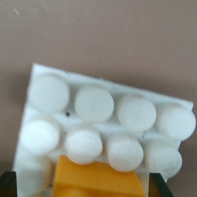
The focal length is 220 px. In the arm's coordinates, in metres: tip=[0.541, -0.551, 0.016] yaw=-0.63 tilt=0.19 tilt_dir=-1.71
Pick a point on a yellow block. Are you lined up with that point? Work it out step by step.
Yellow block: pixel (96, 188)
Where the gripper would land: (83, 177)
Error right in the picture: about 0.008 m
Error up in the picture: about 0.004 m
Picture right, in the arm's axes = (cos(yaw), sin(yaw)) = (cos(-0.63), sin(-0.63)) = (0.808, -0.589)
Picture up, in the arm's axes = (-sin(yaw), cos(yaw)) = (0.589, 0.808)
Move = error right * picture right + error up * picture up = 0.008 * (0.808, -0.589) + 0.004 * (0.589, 0.808) = (0.009, -0.001) m
Goal = tip + move = (0.541, -0.551) + (0.009, -0.001) = (0.550, -0.552) m
Distance to move = sqrt(0.009^2 + (-0.001)^2) = 0.009 m
Lined up (within 0.02 m)? 0.009 < 0.02, so yes
